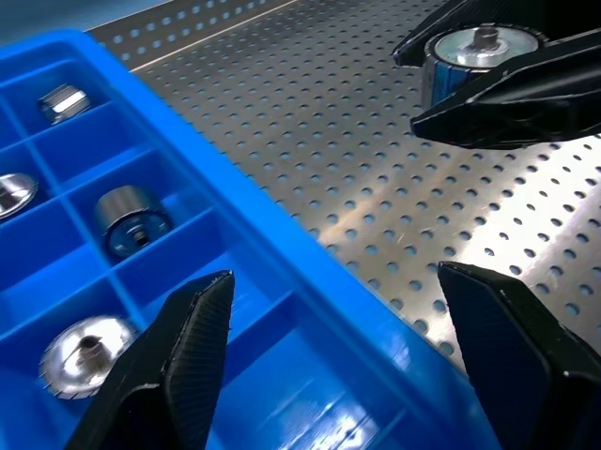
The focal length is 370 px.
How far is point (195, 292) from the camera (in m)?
0.08
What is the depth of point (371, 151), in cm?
25.6
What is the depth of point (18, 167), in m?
0.20
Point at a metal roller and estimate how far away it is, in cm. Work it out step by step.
Pixel: (134, 219)
Edge pixels: (104, 233), (157, 200)
Apparent size = sqrt((157 - 104)^2 + (233 - 200)^2) = 62 px
Real size ≈ 3.0 cm
Distance = focal length * real size / apparent size = 370 * 3.0 / 62 = 17.9 cm
